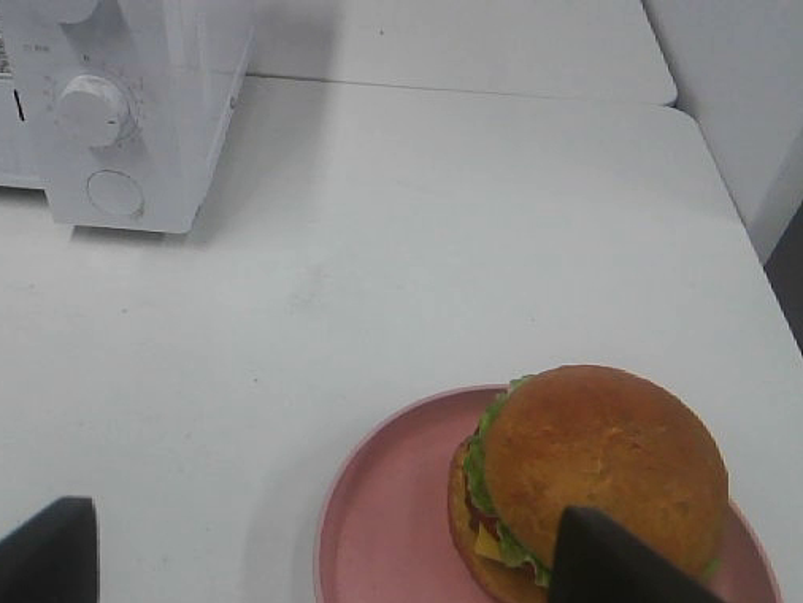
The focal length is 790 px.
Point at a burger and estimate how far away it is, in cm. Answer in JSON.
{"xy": [595, 486], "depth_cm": 30.6}
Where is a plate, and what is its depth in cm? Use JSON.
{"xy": [381, 556], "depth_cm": 38.0}
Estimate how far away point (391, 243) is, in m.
0.55
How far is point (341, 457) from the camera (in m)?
0.43
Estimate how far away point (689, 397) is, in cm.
46.3
